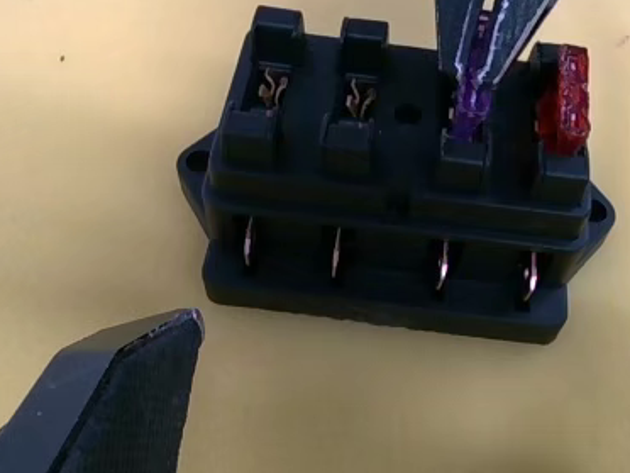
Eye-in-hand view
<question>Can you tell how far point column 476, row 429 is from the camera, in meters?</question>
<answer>Approx. 0.112 meters.</answer>
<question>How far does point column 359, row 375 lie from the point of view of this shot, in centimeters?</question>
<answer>Approx. 11.9 centimeters.</answer>
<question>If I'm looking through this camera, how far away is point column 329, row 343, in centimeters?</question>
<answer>Approx. 12.2 centimeters.</answer>
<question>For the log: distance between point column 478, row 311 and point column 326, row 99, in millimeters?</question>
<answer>Approx. 45 millimeters.</answer>
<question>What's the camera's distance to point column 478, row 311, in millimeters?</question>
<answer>Approx. 116 millimeters.</answer>
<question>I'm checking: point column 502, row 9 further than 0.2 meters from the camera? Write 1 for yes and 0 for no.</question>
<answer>0</answer>
